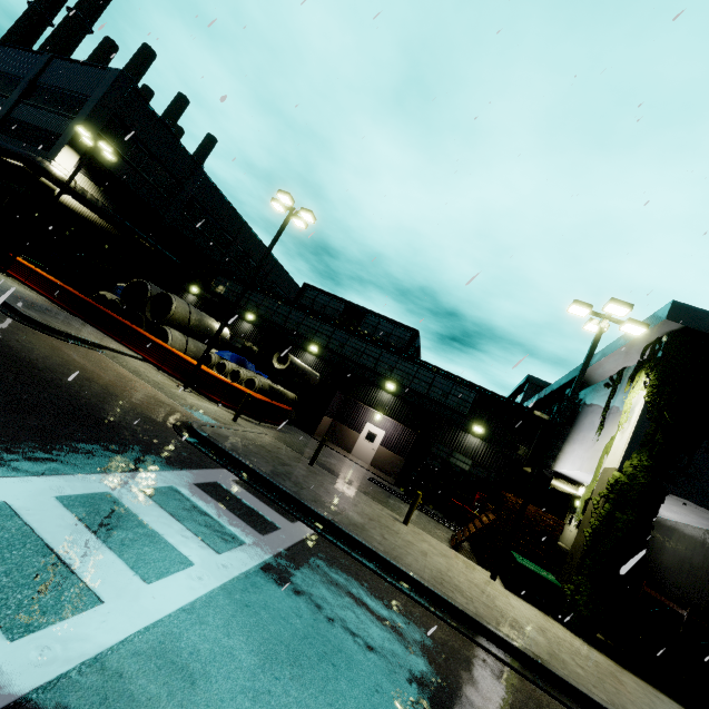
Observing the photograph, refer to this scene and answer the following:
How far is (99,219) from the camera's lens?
86.2 ft

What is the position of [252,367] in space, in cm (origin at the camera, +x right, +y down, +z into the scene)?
(-674, 89, 2336)

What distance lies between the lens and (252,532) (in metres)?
6.61

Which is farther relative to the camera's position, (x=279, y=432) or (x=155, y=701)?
(x=279, y=432)

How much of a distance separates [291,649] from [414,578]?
14.4ft

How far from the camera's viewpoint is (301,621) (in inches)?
192

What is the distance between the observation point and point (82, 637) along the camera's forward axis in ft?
10.2

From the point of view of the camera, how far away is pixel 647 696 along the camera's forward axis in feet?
27.5

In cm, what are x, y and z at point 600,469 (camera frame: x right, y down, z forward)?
(923, 432, 1337)

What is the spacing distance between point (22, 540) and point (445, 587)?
8.11 metres

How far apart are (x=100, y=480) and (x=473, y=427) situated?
1952cm

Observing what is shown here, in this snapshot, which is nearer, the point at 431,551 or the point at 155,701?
the point at 155,701

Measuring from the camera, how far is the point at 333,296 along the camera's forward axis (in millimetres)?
29621

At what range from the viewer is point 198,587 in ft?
14.7

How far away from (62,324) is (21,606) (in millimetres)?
15681

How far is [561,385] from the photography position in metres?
21.6

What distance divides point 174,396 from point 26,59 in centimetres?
3305

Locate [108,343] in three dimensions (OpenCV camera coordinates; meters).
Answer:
(-11.39, -0.50, 16.48)

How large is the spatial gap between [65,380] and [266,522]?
6727 millimetres

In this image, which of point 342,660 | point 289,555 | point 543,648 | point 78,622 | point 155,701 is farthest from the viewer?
point 543,648

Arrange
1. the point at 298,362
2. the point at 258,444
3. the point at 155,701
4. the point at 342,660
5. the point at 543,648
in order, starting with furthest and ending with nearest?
1. the point at 298,362
2. the point at 258,444
3. the point at 543,648
4. the point at 342,660
5. the point at 155,701

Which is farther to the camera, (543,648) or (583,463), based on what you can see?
(583,463)

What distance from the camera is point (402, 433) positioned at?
24.3 m
